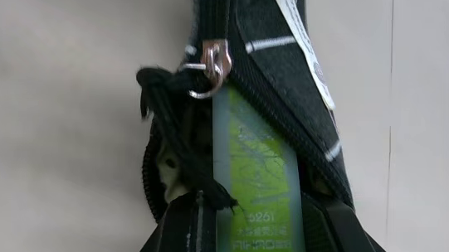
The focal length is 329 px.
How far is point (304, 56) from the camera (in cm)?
10.3
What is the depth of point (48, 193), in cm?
14.1
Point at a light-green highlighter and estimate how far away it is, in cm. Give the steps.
Pixel: (257, 199)
Opposite edges: (226, 188), (298, 185)
Span in the image = sqrt((298 - 226)^2 + (188 - 185)^2) = 72 px
Real span ≈ 1.9 cm
Depth = focal length * real span / span in the image = 329 * 1.9 / 72 = 8.7 cm
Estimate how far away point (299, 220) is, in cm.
8.4
